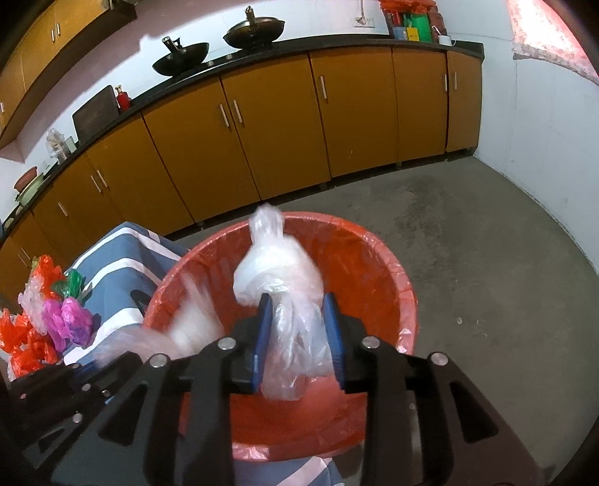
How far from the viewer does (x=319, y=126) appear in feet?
3.14

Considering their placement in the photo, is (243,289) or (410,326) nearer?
(243,289)

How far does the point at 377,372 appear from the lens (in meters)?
0.06

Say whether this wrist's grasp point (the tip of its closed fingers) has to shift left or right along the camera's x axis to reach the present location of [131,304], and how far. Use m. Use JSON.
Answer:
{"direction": "left", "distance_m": 0.223}

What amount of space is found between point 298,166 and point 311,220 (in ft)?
2.86

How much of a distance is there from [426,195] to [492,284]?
57.6 centimetres

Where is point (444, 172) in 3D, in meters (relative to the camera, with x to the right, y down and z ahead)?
(0.877, -0.433, 1.134)

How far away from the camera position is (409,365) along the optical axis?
0.216 ft

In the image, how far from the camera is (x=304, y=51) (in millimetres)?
703

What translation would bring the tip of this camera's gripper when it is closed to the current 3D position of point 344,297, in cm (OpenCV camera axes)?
(6.3, 3.6, 17.8)

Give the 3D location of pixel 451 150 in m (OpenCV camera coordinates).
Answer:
(0.975, -0.597, 1.141)

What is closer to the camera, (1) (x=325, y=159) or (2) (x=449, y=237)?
(2) (x=449, y=237)

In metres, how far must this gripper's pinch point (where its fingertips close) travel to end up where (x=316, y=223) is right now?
0.16

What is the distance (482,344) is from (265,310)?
2.486 ft

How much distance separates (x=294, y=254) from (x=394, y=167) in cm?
133.0

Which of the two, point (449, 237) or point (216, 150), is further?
point (216, 150)

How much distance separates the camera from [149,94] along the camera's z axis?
1016mm

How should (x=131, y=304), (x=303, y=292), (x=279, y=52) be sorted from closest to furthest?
(x=303, y=292), (x=131, y=304), (x=279, y=52)

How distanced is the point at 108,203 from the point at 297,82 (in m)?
1.12

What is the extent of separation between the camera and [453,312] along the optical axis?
1.970 feet

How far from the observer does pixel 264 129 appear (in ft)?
3.01

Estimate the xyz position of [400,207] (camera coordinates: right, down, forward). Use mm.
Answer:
(481, -176, 1005)

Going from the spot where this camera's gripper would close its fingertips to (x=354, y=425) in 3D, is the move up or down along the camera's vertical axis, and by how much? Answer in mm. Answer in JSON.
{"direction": "down", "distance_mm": 81}

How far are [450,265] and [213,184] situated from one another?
1.09 meters

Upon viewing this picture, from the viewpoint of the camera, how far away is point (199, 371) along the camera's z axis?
0.06 metres

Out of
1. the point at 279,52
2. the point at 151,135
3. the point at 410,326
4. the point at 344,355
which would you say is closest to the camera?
the point at 344,355

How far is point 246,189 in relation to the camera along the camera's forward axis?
110.1 cm
